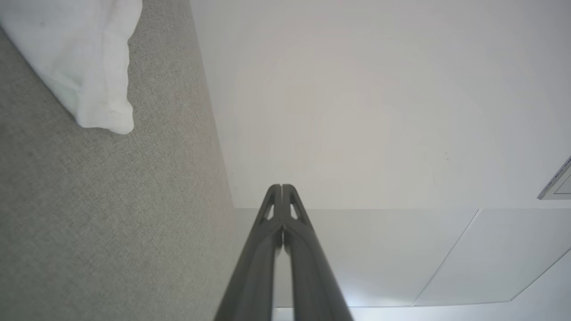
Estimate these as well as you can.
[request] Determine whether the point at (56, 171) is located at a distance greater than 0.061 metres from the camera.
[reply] yes
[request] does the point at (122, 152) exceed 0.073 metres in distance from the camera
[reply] yes
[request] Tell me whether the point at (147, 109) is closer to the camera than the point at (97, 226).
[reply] no
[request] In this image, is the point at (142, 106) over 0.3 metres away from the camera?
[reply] no
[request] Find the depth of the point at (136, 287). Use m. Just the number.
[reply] 0.179
